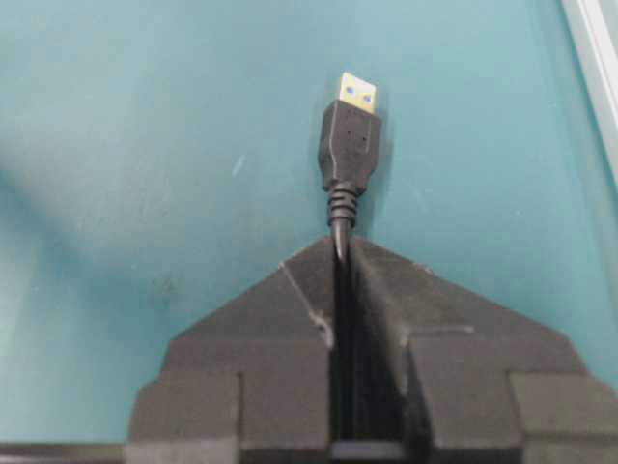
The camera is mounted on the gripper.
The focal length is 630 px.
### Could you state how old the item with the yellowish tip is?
Its age cannot be determined.

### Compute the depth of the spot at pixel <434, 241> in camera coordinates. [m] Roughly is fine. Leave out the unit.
0.14

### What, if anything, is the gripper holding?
The gripper is holding a black cable with a USB-style connector at its end.

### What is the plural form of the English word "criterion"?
Criteria.

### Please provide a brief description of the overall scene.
A black cable with a USB-style connector is held between two dark gripper fingers, with its pale yellow tip pointing away from the camera. Behind it is a plain blue-green surface. A pale strip runs along the upper right edge, and a dark shadow falls on the left.

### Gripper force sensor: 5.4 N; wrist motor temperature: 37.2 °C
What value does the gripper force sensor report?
The gripper force sensor reports 5.4 N.

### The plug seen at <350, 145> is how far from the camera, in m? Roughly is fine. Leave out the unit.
0.16

